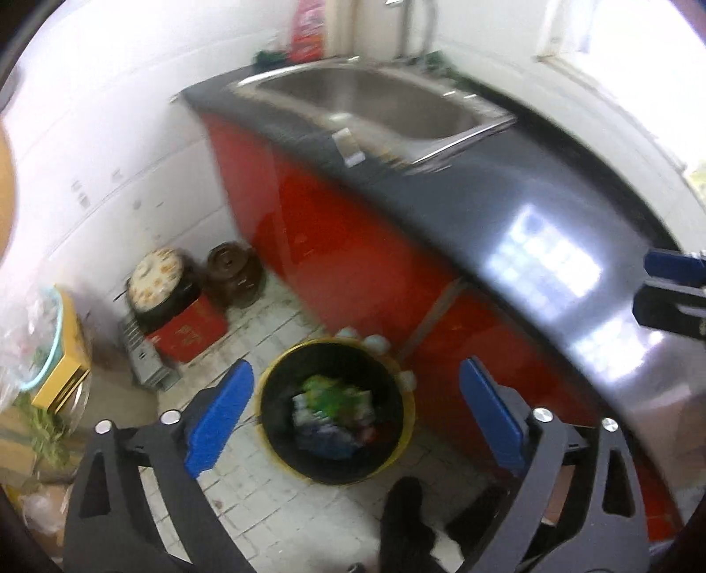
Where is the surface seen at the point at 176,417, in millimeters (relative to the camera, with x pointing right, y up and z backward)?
(-57, -42, -65)

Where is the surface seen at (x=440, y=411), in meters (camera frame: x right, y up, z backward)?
(0.204, -0.296, -0.571)

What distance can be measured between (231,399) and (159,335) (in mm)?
793

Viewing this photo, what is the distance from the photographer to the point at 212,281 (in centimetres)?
82.3

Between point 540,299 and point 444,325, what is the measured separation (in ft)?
0.527

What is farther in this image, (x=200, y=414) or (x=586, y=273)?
(x=586, y=273)

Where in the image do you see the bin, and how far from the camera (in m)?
(338, 408), 0.529 m

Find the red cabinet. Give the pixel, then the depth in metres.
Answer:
[353,247], 0.396 metres

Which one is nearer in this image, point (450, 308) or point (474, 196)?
point (474, 196)

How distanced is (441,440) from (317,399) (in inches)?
19.44

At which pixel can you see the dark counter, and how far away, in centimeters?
(508, 207), 24.7 centimeters

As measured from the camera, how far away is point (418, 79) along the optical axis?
1.505ft

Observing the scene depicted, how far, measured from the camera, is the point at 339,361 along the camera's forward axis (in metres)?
0.508

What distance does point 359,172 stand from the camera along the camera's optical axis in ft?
0.835

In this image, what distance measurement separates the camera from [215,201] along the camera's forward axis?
2.693ft

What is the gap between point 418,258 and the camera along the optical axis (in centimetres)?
29.8

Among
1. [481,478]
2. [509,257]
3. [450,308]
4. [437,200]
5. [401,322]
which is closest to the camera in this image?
[509,257]

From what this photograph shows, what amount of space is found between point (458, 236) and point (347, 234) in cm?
19.4

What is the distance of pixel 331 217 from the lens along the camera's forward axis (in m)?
0.389

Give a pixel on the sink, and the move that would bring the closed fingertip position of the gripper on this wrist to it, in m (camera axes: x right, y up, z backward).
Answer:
(388,106), offset (0.084, 0.468, -0.409)

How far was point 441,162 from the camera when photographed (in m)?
0.276

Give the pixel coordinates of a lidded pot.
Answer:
(161, 282)

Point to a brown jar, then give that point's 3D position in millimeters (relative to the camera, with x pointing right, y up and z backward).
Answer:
(232, 276), at (-400, 36, -827)
